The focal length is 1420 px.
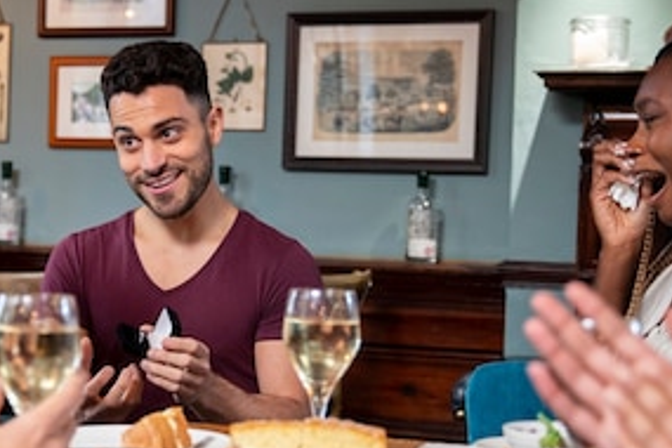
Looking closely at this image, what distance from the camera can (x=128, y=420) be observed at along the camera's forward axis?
7.62 feet

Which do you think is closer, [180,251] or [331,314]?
[331,314]

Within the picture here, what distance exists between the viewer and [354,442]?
1489 mm

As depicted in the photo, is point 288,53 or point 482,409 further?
point 288,53

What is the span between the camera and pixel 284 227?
5.53 m

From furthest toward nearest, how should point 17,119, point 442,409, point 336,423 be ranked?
point 17,119
point 442,409
point 336,423

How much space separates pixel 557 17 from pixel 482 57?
1.54 feet

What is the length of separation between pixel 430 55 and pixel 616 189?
269 cm

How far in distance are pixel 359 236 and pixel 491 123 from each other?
25.4 inches

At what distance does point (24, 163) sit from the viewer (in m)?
5.85

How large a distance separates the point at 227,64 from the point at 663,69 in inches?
130

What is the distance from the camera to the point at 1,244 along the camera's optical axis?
567cm

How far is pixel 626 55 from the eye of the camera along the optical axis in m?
4.78

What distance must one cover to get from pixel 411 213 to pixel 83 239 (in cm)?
272

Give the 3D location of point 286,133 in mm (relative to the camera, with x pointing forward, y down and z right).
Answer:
(5509, -349, -193)

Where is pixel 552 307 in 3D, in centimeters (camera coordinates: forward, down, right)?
(129, 8, 19)

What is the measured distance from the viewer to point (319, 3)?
5517mm

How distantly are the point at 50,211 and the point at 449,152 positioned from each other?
1.66 m

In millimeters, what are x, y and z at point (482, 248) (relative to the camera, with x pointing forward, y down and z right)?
(5312, 94, 534)

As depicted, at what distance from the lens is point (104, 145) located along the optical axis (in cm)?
571

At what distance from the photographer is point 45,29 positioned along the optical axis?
580 cm

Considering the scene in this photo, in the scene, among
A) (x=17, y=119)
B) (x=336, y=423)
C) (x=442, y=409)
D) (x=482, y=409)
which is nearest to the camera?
(x=336, y=423)

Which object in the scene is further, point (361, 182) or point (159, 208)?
point (361, 182)
